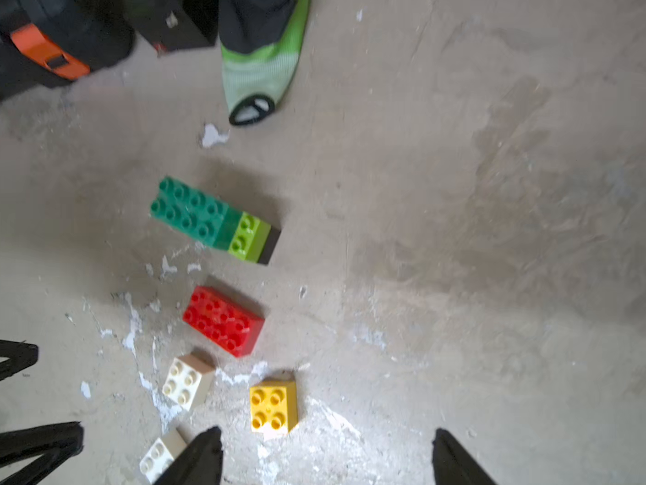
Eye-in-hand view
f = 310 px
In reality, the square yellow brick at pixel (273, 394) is 3.5 cm wide.
